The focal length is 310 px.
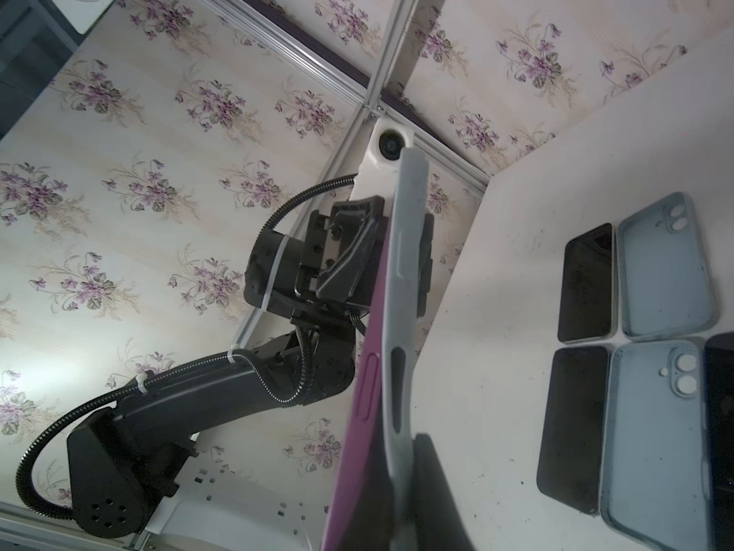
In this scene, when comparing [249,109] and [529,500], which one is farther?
[249,109]

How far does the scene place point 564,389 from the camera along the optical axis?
1.065ft

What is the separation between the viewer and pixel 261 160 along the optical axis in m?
0.77

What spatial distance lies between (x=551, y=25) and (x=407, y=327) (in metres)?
0.63

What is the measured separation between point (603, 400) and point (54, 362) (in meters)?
0.91

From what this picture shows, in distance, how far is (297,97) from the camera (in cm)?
79.6

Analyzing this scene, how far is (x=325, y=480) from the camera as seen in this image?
0.74m

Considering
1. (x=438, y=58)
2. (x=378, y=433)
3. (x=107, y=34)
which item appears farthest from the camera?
(x=107, y=34)

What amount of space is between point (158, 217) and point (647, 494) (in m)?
0.88

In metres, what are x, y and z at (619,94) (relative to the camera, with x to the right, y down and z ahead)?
(0.435, -0.292, 0.484)

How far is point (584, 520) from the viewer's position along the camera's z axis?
0.852 ft

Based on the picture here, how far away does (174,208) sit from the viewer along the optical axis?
0.73m

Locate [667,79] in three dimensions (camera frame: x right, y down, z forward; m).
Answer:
(0.420, -0.257, 0.384)

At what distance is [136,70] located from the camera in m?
0.73

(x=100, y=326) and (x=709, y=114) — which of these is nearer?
(x=709, y=114)

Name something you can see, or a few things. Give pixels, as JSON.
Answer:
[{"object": "grey phone case", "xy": [405, 286]}]

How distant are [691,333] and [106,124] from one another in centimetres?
101.3

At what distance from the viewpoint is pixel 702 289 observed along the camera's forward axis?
0.24 meters
